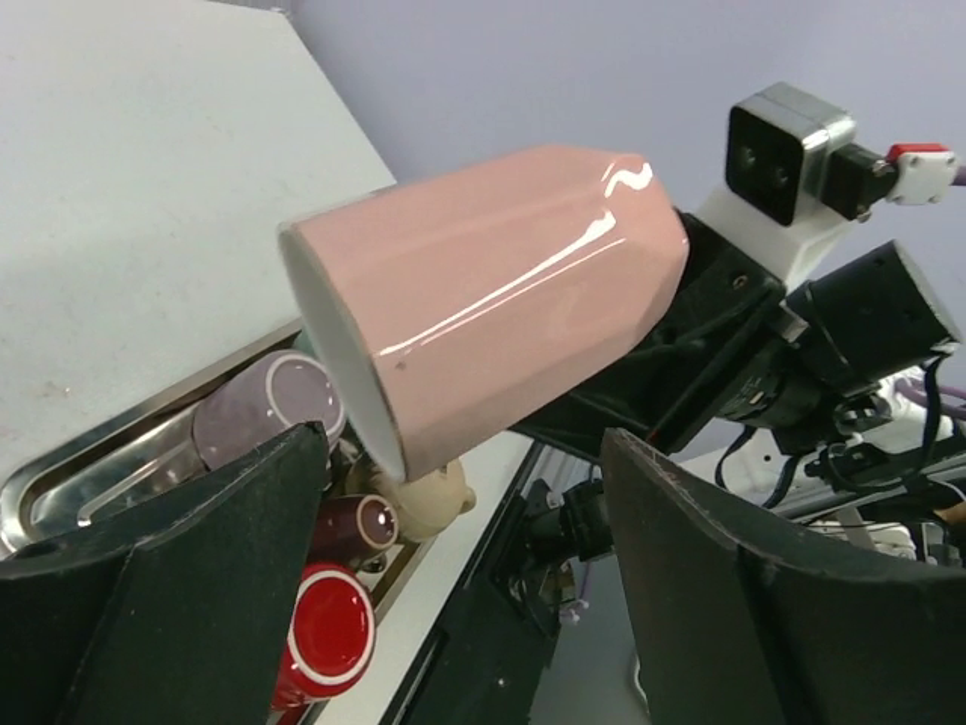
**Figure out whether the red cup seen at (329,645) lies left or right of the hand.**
Confirmed: left.

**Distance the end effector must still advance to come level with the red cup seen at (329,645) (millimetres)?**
Still 19 mm.

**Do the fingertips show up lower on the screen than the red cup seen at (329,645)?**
No.

